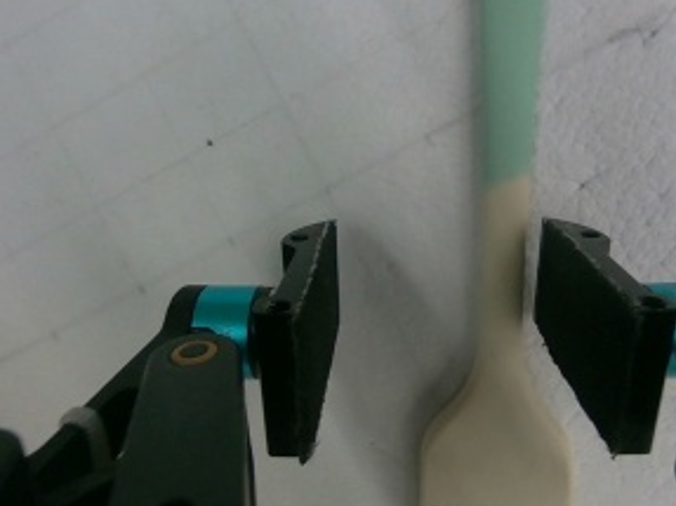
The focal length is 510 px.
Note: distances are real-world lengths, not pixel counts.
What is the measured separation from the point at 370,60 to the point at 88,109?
6.2 centimetres

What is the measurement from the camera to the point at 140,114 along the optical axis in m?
0.114

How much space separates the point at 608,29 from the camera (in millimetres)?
96

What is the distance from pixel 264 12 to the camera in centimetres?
10.7

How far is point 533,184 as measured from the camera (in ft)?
0.335

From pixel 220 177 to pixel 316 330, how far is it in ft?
0.163

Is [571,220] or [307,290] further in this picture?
[571,220]

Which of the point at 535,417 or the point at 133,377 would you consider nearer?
the point at 133,377

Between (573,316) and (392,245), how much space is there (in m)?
0.042

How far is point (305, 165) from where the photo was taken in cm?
11.0

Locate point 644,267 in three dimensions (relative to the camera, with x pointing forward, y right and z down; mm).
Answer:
(101, 64, 3)

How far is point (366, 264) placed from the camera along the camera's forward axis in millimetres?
110

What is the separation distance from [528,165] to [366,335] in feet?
0.162

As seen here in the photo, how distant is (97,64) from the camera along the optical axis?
114 mm

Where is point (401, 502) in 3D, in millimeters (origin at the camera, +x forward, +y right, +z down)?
(116, 15, 57)

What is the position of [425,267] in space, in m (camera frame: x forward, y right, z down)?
(0.108, 0.019, 0.003)

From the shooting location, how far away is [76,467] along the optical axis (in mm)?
63

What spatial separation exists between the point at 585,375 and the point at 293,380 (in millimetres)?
44

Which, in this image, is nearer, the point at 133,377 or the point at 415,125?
the point at 133,377

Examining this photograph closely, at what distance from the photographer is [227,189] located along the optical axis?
11.3 centimetres

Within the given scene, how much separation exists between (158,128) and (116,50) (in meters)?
0.019
